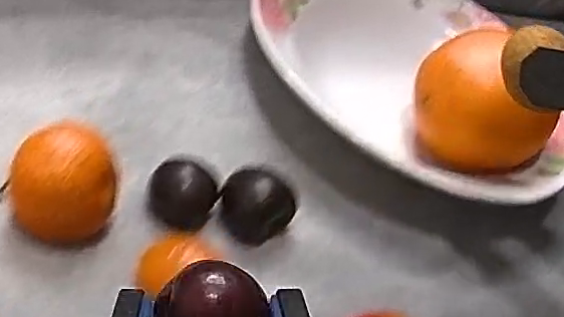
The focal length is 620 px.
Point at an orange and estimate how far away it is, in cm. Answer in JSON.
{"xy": [63, 168], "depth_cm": 18.0}
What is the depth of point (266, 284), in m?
0.205
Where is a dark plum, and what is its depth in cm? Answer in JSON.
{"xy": [214, 308], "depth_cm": 11.4}
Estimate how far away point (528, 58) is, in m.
0.163
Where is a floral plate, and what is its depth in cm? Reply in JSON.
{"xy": [348, 27], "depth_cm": 31.9}
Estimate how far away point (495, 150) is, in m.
0.241
